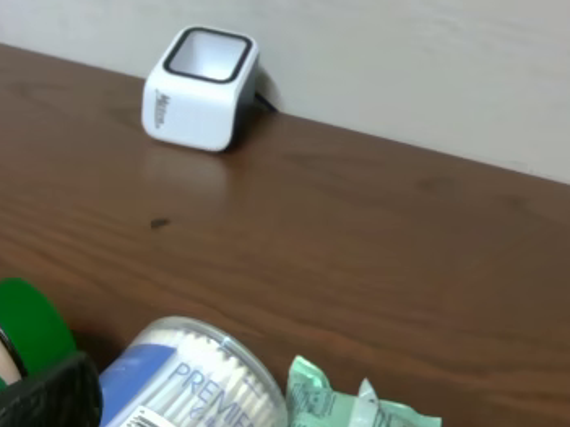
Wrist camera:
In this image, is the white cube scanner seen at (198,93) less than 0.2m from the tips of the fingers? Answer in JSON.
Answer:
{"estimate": false}
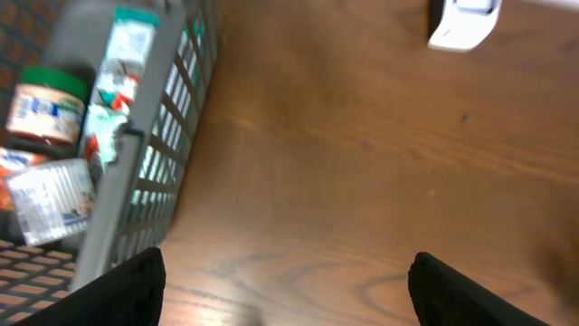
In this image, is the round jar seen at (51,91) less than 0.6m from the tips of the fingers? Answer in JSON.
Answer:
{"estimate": true}
